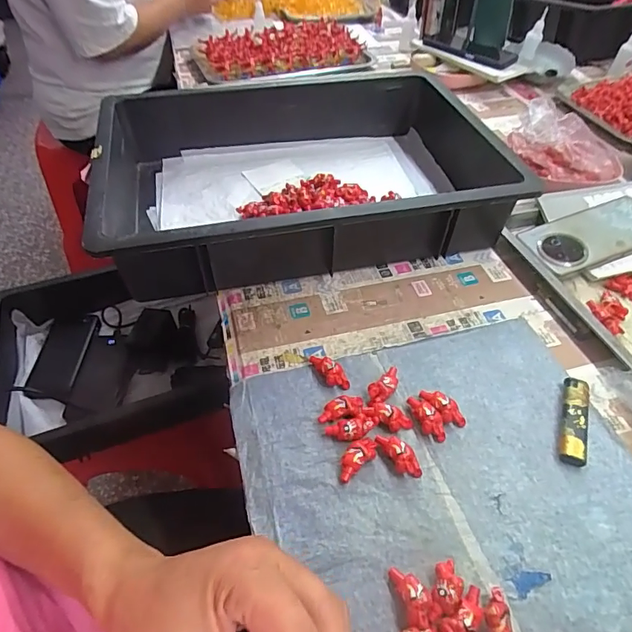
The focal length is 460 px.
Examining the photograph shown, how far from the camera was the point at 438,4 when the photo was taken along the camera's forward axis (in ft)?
2.809

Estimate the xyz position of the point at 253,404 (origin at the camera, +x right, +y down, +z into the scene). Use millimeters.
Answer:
(-53, 75, 391)

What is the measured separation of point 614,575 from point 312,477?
0.696ft

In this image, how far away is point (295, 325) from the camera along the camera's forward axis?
0.454m

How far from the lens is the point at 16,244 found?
1646 mm

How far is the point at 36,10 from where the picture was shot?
41.10 inches

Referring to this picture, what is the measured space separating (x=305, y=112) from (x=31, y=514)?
566mm

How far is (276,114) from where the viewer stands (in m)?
0.636

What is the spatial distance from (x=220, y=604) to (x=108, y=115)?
1.895 ft

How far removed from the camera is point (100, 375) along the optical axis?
69.3cm

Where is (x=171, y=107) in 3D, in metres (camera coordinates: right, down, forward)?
(-0.193, -0.279, 0.615)

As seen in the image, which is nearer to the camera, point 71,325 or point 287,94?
point 287,94

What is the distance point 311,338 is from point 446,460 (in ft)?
0.534

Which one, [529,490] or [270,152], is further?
[270,152]

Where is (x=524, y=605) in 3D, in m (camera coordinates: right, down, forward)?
(0.133, 0.185, 0.295)

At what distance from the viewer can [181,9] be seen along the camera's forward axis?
1312 millimetres

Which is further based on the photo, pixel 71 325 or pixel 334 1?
pixel 334 1

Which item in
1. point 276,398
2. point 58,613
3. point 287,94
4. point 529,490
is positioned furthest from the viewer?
point 287,94

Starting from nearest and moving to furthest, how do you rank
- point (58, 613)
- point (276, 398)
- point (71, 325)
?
1. point (58, 613)
2. point (276, 398)
3. point (71, 325)

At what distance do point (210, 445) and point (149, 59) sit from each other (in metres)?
0.902

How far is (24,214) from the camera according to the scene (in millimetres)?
1811

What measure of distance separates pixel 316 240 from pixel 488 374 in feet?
0.662

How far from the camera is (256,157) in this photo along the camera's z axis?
656 millimetres
